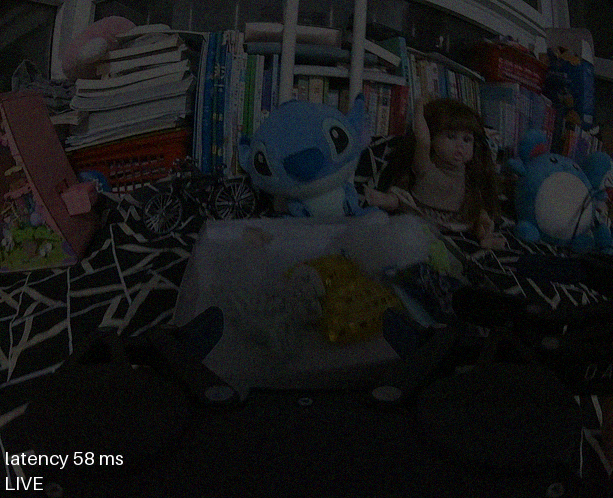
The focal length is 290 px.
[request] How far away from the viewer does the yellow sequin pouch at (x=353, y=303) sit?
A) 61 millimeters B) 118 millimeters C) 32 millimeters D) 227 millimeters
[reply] D
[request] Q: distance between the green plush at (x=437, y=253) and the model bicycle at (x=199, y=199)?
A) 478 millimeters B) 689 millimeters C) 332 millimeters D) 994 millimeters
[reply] C
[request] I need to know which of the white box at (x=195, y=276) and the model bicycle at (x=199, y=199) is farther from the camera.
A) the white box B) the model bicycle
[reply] B
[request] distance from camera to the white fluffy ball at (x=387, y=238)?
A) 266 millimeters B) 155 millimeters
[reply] A
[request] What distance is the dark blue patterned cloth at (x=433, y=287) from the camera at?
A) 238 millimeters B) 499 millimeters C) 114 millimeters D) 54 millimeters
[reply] A
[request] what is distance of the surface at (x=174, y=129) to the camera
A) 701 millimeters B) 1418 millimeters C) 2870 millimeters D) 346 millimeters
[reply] D
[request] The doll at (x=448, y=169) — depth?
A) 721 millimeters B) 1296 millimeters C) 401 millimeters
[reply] C
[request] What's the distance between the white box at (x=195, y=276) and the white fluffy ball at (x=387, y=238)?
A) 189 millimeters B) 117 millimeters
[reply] A
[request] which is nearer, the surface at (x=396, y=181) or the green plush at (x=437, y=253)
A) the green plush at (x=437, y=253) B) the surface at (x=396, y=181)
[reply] A
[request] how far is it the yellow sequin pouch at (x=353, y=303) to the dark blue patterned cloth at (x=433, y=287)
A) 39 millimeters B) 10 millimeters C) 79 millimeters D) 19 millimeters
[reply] C
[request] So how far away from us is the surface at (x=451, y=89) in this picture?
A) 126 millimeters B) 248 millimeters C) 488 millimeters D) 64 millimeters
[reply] C
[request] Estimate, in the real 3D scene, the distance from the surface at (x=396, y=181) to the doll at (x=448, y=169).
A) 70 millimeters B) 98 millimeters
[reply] B
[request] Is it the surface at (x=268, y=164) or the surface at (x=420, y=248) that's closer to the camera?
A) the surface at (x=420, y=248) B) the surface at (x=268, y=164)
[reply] A
